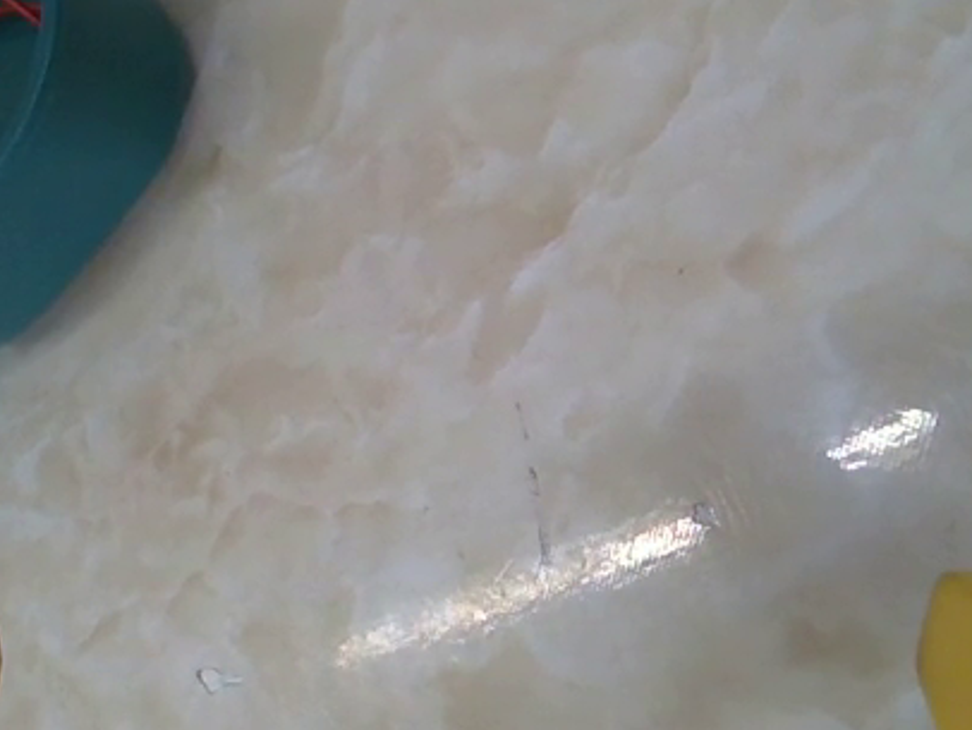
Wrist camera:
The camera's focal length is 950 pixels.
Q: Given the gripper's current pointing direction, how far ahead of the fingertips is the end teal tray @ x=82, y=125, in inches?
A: 7.0in.
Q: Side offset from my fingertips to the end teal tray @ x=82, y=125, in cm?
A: Left 10.0cm.
